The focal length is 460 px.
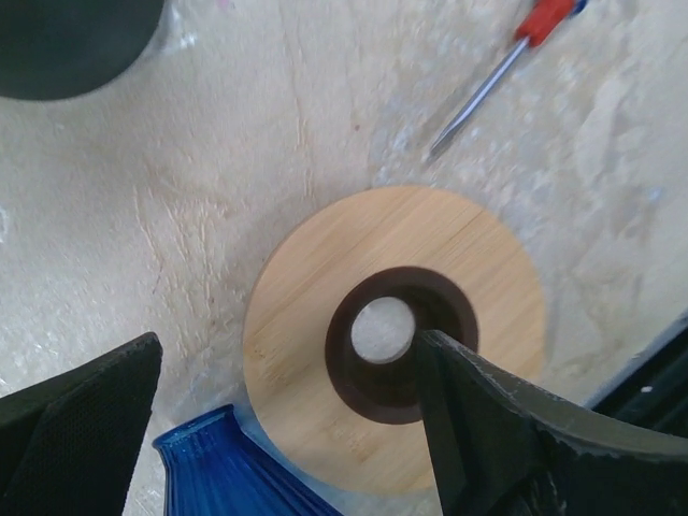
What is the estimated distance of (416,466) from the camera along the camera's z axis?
0.182 metres

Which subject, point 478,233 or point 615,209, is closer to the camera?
point 478,233

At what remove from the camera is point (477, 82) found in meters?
0.199

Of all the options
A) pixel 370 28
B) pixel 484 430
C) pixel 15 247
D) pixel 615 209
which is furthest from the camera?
pixel 615 209

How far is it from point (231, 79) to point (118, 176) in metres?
0.056

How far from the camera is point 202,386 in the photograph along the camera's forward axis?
183 millimetres

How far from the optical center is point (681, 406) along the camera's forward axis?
22.8 cm

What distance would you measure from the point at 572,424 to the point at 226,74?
0.159 meters

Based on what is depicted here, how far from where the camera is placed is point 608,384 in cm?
23.1

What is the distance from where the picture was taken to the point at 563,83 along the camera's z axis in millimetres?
208

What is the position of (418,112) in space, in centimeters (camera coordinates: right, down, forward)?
(3.1, -6.0, 19.3)

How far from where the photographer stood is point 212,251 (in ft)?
0.586

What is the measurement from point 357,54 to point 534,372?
0.147 m

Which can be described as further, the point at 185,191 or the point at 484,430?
the point at 185,191

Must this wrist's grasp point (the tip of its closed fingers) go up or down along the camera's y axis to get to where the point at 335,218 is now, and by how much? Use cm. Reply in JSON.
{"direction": "up", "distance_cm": 3.9}

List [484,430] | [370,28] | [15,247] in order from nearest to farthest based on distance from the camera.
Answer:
[484,430] → [15,247] → [370,28]

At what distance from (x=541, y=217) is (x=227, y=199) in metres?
0.139

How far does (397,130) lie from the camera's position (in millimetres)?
192

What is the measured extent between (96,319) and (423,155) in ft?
0.479

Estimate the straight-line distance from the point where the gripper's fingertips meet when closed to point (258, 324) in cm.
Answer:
2.1

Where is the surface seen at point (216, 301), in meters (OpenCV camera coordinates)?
(-0.051, 0.017, 0.181)

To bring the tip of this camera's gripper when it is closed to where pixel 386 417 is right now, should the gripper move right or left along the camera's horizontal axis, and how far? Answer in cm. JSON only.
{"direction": "right", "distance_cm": 3.2}

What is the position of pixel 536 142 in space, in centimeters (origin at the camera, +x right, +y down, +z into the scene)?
(8.5, -5.1, 20.8)

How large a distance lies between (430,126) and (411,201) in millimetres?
44

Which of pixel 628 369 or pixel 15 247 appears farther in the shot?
pixel 628 369

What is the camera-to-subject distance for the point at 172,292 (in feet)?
0.579

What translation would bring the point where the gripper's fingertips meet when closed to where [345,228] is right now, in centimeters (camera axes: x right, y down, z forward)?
(1.6, -3.6, 1.8)
